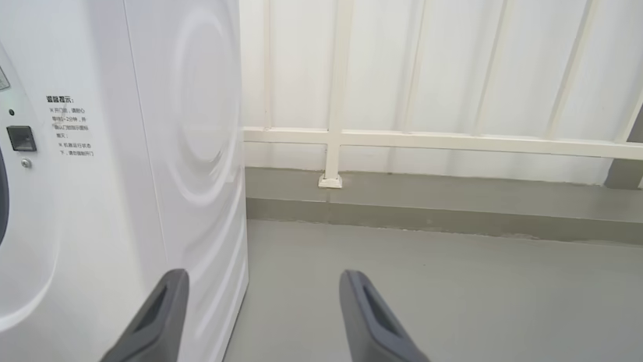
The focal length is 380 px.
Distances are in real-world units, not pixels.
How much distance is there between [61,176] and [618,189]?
1.475 metres

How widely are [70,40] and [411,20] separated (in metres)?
0.974

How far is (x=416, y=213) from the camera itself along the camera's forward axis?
112.5 cm

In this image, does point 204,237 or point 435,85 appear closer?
point 204,237

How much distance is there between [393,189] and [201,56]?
879 mm

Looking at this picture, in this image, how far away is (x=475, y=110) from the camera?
1.154 metres

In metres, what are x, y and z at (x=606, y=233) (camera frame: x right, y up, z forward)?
(0.728, -0.139, 1.110)

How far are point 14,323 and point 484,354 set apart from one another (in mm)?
728

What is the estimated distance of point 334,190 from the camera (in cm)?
120.1

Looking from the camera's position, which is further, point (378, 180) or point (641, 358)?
point (378, 180)

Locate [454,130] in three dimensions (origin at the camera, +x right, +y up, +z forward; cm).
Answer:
(36.5, 13.8, 118.0)

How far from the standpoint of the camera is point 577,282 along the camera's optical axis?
933 millimetres

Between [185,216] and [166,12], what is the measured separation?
0.676 feet

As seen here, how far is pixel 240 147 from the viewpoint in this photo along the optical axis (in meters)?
0.675

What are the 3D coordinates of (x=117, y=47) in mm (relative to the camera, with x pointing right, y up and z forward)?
(-149, 100, 271)

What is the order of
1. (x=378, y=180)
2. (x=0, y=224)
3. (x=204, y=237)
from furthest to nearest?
(x=378, y=180) > (x=204, y=237) > (x=0, y=224)

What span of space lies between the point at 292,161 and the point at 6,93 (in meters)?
1.017

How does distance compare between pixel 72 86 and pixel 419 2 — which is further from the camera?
pixel 419 2

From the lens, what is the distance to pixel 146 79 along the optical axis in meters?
0.313

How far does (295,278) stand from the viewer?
877 mm

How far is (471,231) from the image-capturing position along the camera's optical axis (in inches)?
44.48

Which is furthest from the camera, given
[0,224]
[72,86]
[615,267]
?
[615,267]

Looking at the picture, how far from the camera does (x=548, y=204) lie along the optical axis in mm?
1183
